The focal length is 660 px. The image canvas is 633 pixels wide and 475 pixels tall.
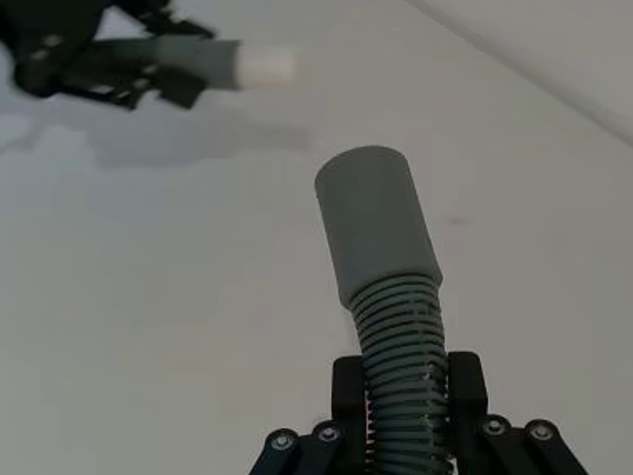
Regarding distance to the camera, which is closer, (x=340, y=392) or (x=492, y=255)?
(x=340, y=392)

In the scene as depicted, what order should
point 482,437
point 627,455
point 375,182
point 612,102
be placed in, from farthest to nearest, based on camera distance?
point 612,102, point 627,455, point 375,182, point 482,437

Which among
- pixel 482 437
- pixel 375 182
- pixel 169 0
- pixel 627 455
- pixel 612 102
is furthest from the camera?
pixel 612 102

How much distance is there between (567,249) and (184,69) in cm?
22.8

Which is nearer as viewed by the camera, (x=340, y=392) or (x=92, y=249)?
(x=340, y=392)

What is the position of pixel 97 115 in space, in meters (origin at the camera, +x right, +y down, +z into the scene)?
(-0.133, -0.074, 0.414)

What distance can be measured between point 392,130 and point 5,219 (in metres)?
0.227

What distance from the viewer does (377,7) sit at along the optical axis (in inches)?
19.92

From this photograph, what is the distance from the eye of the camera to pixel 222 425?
0.291 m

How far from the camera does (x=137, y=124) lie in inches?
16.23

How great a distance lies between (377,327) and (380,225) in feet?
0.083

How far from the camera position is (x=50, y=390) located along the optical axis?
0.299 meters

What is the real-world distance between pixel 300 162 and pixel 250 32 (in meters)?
0.134

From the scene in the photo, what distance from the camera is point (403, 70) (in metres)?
0.457

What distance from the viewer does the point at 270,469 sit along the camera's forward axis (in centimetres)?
13.9

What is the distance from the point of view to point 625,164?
409 millimetres

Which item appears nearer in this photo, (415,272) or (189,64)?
(415,272)

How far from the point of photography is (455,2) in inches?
19.81

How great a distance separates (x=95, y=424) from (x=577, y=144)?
32.8 cm

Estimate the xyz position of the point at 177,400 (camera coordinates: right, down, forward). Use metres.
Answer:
(-0.061, 0.073, 0.298)

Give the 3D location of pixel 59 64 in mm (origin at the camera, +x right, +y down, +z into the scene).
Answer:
(-108, -74, 289)

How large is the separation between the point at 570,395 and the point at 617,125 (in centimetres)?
22.0

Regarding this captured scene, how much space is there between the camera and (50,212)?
36.5 cm
